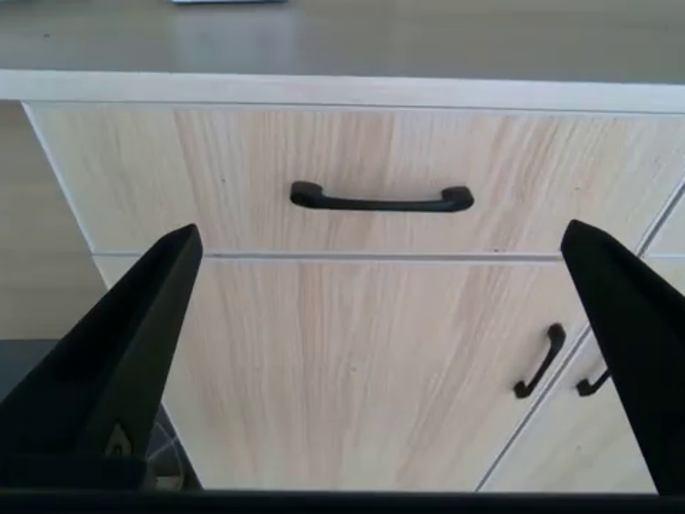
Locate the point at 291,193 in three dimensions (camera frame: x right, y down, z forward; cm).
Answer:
(-3.3, -4.1, 30.6)

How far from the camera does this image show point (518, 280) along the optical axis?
43.2 cm

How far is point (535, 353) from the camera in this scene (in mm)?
548

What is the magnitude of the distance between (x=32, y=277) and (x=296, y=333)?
1.031m

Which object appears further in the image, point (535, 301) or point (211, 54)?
point (535, 301)

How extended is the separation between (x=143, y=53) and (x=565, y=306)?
437 mm

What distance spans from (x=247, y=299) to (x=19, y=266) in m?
1.025

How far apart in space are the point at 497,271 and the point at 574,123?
15.8 cm

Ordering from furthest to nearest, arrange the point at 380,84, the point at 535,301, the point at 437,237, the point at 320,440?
the point at 320,440
the point at 535,301
the point at 437,237
the point at 380,84

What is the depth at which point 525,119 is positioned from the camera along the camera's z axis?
29.0cm

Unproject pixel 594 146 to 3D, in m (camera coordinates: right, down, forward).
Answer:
(0.171, -0.075, 0.312)

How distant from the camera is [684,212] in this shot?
1.246 ft

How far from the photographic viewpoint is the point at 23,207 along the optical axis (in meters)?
1.022

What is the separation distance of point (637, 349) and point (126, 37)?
0.331 meters

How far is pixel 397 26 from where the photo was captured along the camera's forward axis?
343mm

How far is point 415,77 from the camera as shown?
0.283 meters

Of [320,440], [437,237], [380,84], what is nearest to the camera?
[380,84]

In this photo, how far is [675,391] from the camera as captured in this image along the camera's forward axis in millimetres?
80

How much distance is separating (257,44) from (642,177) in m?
0.293

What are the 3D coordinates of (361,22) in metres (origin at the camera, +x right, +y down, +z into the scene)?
(0.014, -0.174, 0.343)

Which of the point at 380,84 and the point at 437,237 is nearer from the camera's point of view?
the point at 380,84

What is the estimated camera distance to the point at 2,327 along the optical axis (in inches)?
49.96
